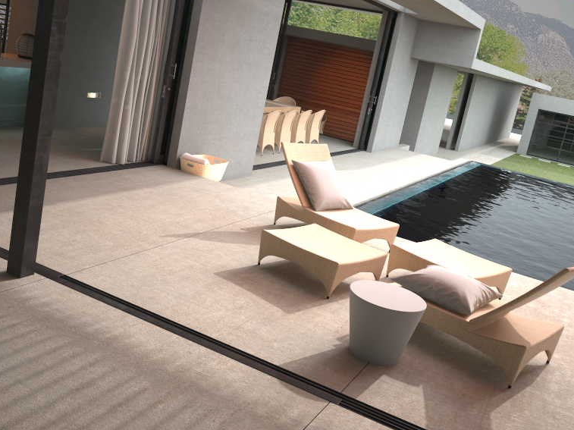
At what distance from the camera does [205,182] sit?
7.97m

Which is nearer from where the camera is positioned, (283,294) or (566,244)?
(283,294)

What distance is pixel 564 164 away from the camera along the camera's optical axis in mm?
29738

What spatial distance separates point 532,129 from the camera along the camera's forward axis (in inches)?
1198

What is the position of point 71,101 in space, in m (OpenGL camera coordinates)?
(-3.09, 1.63, -9.41)

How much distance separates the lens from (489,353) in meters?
4.27

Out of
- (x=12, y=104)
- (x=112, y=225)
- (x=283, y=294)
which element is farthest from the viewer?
(x=12, y=104)

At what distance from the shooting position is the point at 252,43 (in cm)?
925

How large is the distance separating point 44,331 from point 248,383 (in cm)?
114

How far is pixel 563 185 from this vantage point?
17044 millimetres

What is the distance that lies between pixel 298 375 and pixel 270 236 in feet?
5.79

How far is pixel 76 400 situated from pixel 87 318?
0.87 meters

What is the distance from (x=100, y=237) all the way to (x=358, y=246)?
2.09 meters

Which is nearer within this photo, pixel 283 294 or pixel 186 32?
pixel 283 294

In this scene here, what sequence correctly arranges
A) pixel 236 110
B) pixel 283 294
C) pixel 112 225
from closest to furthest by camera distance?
pixel 283 294
pixel 112 225
pixel 236 110

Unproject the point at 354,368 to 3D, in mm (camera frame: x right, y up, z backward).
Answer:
(394, -900, -4030)

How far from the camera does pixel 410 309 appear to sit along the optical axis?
4027 mm

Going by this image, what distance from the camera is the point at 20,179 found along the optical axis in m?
4.07

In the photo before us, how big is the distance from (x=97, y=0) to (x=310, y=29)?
9.08 metres

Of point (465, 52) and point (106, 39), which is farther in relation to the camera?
point (465, 52)

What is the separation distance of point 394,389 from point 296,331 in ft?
2.50

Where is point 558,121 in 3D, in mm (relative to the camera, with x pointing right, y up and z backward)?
(11951, 4134, -30074)

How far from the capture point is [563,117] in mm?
29987
